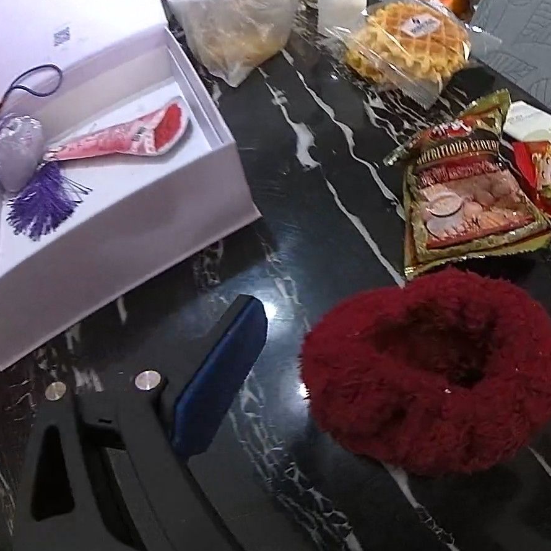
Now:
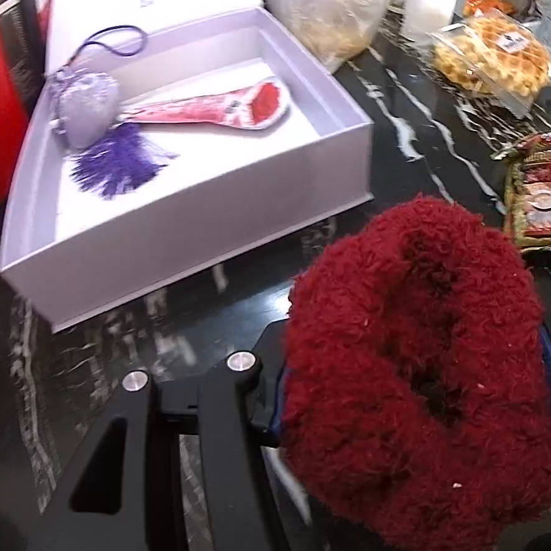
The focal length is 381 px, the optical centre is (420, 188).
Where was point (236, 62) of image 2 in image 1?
[150, 85]
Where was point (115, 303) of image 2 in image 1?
[44, 339]
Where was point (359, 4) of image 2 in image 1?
[256, 8]
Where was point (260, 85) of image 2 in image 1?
[166, 107]
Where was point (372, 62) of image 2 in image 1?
[283, 65]
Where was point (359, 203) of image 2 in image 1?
[247, 223]
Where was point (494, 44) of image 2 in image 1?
[399, 30]
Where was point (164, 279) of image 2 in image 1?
[77, 315]
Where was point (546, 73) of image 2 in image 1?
[462, 55]
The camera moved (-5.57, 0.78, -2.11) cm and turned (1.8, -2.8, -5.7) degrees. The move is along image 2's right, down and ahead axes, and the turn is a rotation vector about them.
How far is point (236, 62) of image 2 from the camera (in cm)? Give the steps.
Match in image 1: (150, 85)
Lens distortion: too large to triangulate
Depth by eye ≈ 32.9 cm
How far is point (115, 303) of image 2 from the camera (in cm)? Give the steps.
Match in image 1: (44, 339)
Lens distortion: too large to triangulate
Depth by eye ≈ 15.2 cm
